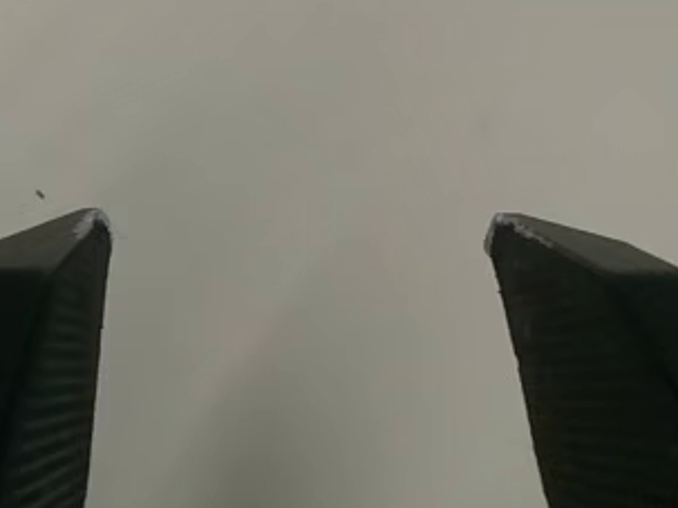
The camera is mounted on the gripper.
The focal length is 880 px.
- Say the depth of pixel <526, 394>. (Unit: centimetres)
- ~9.9 centimetres
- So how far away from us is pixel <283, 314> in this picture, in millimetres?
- ~157 millimetres
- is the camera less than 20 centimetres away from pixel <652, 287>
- yes
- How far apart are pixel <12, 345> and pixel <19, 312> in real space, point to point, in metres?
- ~0.004 metres
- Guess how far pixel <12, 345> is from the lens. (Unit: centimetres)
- ~6.5 centimetres
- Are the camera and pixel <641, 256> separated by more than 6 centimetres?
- yes
